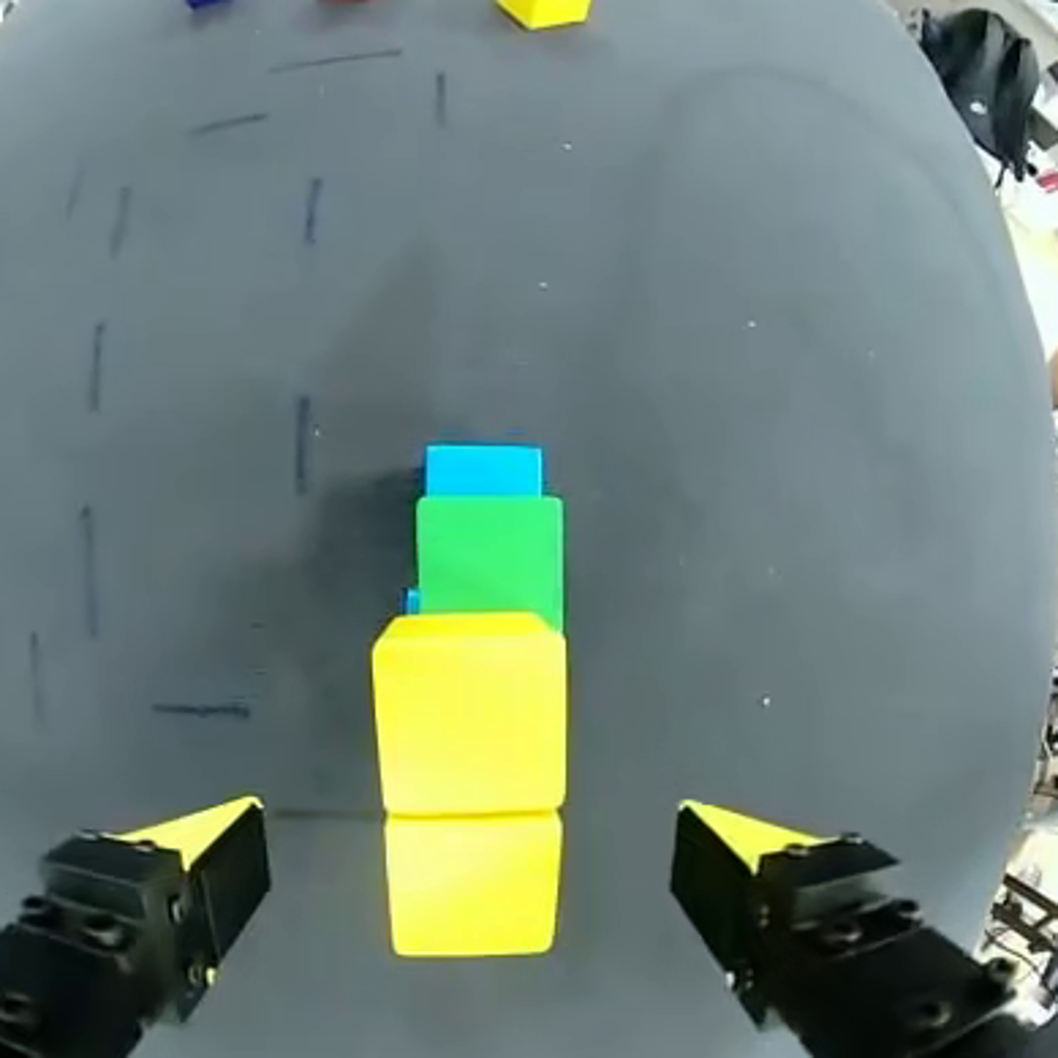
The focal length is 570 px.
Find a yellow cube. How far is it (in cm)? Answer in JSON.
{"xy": [469, 684], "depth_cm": 9.0}
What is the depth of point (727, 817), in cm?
9.3
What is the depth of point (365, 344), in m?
0.171
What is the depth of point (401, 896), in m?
0.093
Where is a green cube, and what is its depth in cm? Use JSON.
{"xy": [485, 548], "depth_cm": 11.7}
